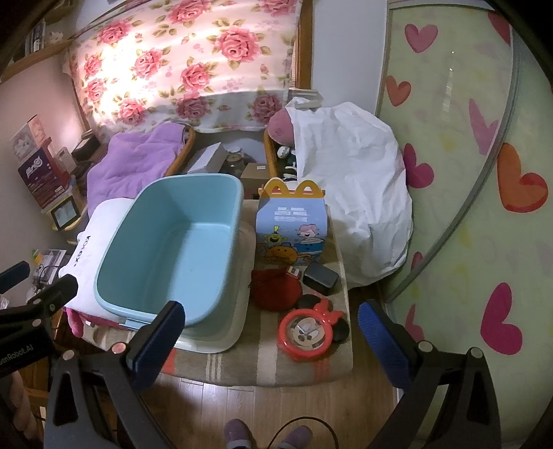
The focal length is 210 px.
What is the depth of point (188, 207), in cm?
51.7
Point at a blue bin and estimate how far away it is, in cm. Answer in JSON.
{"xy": [171, 248], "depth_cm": 50.1}
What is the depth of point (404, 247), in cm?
74.7
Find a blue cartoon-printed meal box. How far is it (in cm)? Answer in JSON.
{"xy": [290, 223], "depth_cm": 38.5}
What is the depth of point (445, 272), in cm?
56.6
